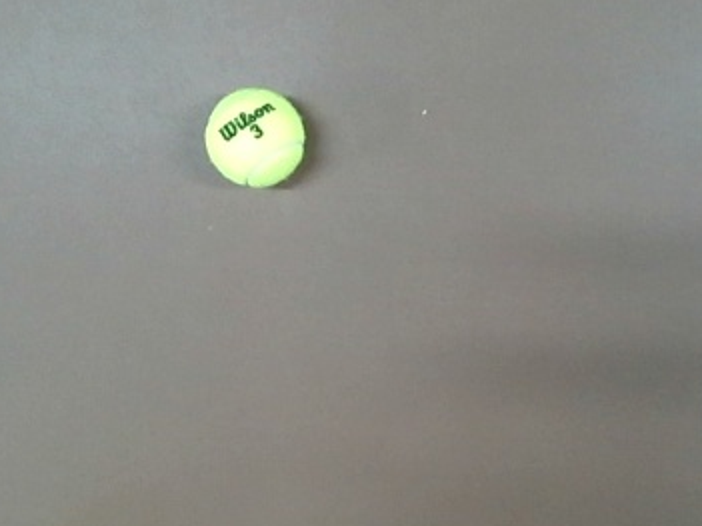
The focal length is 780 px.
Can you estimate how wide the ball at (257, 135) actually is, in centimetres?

6.7 cm

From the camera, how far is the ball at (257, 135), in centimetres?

52.5 cm

